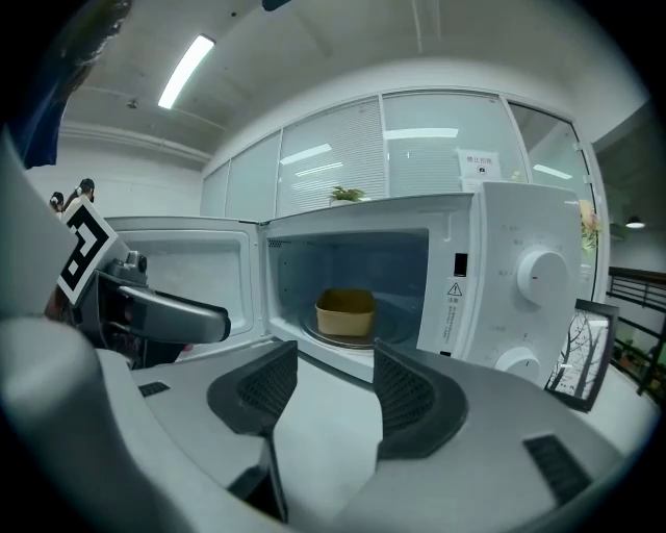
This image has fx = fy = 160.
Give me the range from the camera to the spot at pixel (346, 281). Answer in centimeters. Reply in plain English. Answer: The camera is separated from the spot at pixel (346, 281) by 50.0cm.
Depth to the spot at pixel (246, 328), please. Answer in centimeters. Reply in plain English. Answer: Measured from the camera, the spot at pixel (246, 328) is 27.9cm away.
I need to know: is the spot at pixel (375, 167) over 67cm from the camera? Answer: yep
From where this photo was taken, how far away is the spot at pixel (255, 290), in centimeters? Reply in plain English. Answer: The spot at pixel (255, 290) has a depth from the camera of 29.1cm.
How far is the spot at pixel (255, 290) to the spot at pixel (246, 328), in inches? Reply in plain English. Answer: The spot at pixel (255, 290) and the spot at pixel (246, 328) are 3.1in apart.
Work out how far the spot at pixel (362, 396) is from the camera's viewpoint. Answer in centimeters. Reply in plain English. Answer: Looking through the camera, the spot at pixel (362, 396) is about 18.0cm away.
